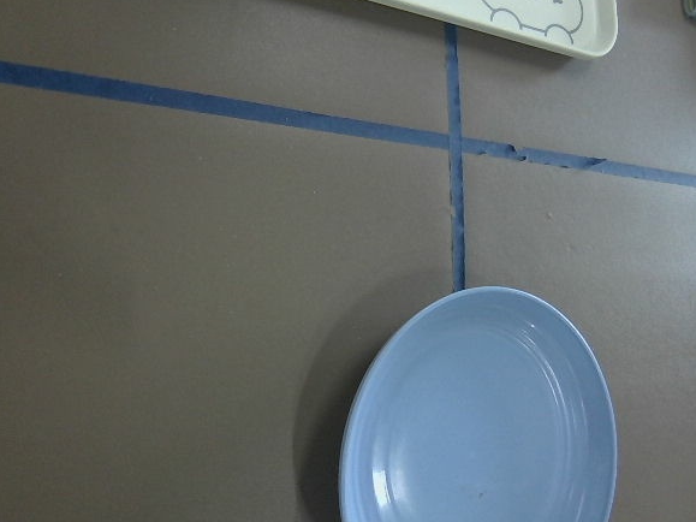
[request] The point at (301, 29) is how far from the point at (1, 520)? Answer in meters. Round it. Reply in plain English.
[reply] The point at (1, 520) and the point at (301, 29) are 0.28 m apart.
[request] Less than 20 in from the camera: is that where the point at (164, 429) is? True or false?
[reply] true
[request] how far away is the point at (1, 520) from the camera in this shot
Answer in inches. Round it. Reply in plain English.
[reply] Looking through the camera, the point at (1, 520) is about 9 in away.
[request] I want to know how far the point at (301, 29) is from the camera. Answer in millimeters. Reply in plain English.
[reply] The point at (301, 29) appears at a camera distance of 310 mm.
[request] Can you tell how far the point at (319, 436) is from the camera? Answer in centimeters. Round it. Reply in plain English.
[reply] The camera sees the point at (319, 436) at a depth of 29 cm.
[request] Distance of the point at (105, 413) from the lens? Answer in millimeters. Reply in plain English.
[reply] From the lens, the point at (105, 413) is about 249 mm away.
